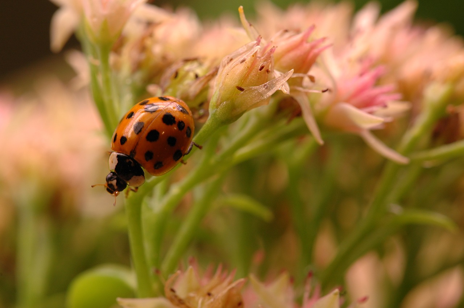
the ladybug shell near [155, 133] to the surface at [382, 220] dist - 2.3cm
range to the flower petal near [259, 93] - 4.4cm
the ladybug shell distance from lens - 4.5cm
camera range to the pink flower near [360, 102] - 5.2cm
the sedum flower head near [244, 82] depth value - 4.4cm
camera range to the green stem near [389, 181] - 5.8cm
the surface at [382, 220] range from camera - 5.9cm
